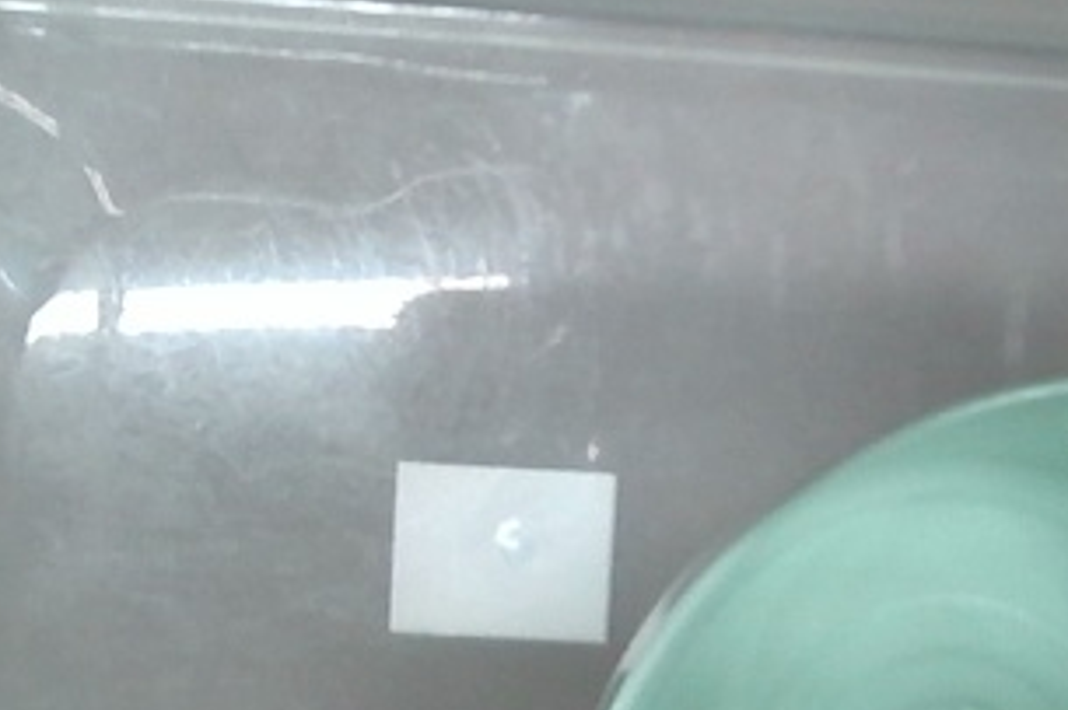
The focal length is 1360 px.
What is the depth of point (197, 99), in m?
0.272
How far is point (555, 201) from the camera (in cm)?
27.7
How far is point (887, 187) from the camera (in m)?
0.280
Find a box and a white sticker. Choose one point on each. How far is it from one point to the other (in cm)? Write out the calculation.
Box: at (197, 243), depth: about 27.4 cm
White sticker: at (498, 547), depth: about 28.0 cm
Gap across the image: about 8.6 cm
Depth gap = 28.0 - 27.4 = 0.6 cm
Distance = sqrt(gap across the image^2 + depth gap^2) = sqrt(8.6^2 + 0.6^2) = 8.6 cm
